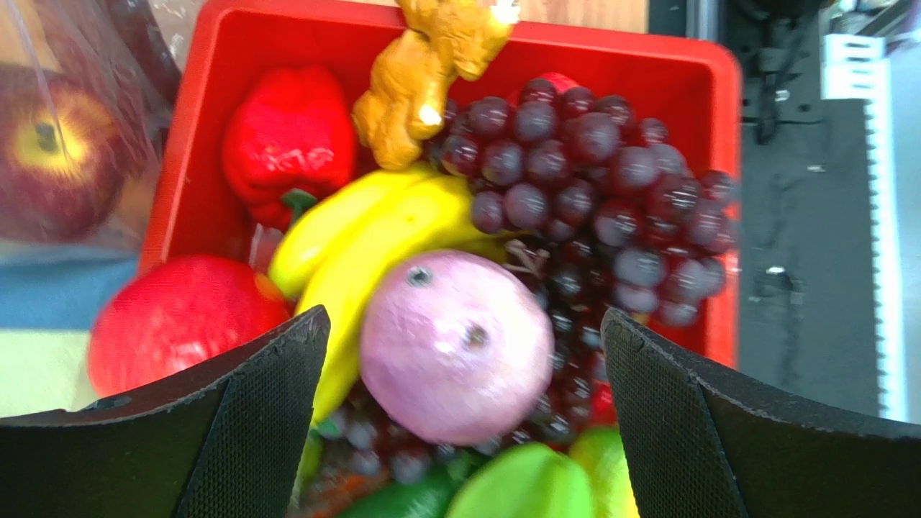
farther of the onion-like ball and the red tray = The red tray
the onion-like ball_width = 78mm
